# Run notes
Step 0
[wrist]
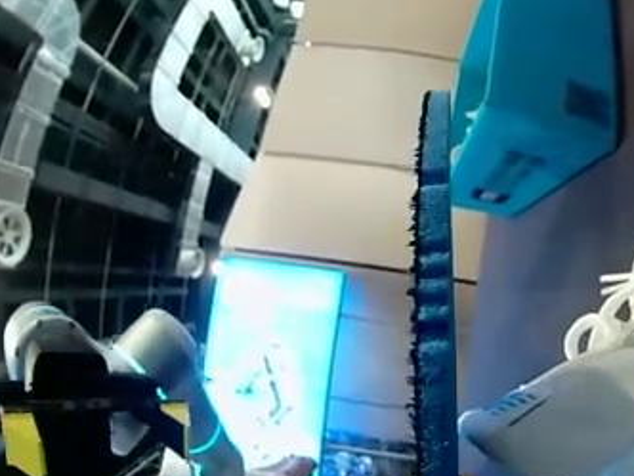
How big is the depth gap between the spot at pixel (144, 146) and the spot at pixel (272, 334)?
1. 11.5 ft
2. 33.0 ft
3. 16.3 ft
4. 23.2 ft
1
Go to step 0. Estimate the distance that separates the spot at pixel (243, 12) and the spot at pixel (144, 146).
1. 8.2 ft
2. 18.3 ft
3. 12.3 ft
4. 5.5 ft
1
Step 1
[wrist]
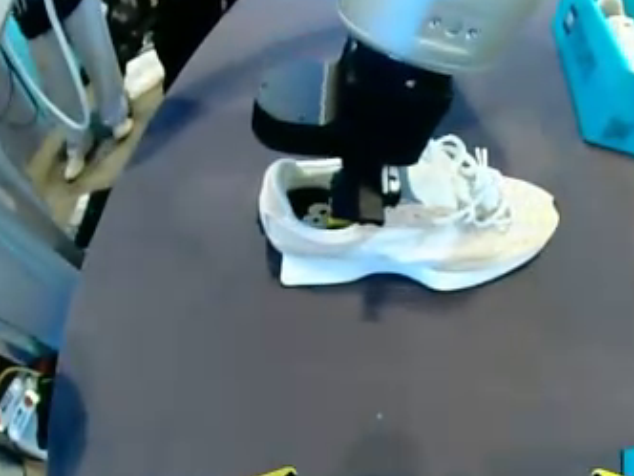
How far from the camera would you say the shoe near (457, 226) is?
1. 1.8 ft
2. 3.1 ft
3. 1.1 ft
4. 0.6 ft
3
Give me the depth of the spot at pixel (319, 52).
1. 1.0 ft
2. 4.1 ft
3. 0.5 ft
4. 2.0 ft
4
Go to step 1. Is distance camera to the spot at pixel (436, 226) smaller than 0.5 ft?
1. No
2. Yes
1
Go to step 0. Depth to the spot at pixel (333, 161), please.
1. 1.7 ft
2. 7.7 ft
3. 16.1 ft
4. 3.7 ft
2
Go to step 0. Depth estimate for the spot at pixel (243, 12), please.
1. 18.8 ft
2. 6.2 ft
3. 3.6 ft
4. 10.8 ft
1
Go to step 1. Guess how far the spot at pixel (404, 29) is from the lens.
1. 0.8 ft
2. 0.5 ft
2
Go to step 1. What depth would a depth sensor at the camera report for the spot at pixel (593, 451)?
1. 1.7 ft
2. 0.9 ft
2
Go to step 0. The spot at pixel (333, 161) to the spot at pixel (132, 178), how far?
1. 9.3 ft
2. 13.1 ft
2
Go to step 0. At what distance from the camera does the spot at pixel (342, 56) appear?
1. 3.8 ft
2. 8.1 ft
2
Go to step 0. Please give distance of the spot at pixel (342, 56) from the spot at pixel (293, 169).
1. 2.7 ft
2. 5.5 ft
1
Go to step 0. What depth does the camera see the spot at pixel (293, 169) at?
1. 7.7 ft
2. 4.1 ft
1
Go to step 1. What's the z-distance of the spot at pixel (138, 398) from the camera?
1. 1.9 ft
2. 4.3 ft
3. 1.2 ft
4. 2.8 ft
3
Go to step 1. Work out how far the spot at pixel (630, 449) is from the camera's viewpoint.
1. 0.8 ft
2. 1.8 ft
1
